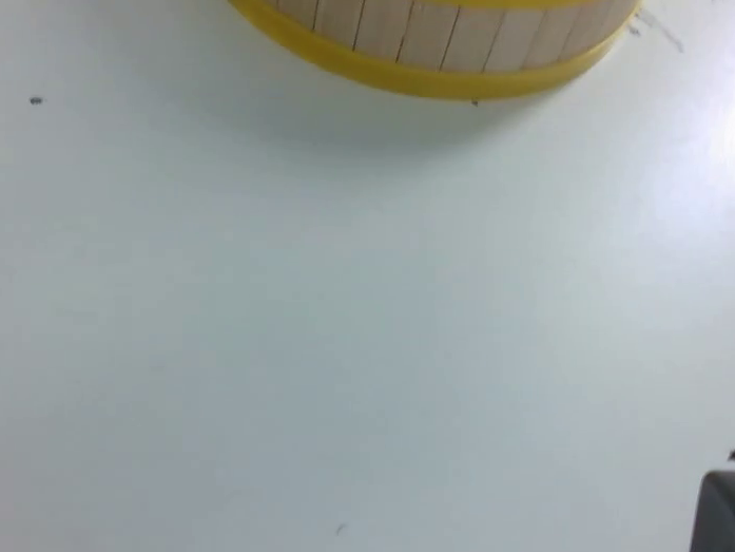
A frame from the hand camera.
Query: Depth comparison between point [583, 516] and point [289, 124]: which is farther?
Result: point [289, 124]
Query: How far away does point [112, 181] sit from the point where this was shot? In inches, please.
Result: 14.0
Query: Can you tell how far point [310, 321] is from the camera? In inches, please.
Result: 13.4
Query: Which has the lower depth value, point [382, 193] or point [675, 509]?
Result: point [675, 509]
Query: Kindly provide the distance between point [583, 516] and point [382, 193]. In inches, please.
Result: 5.7
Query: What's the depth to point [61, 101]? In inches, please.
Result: 14.6
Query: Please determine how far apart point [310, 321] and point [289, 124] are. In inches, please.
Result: 3.6
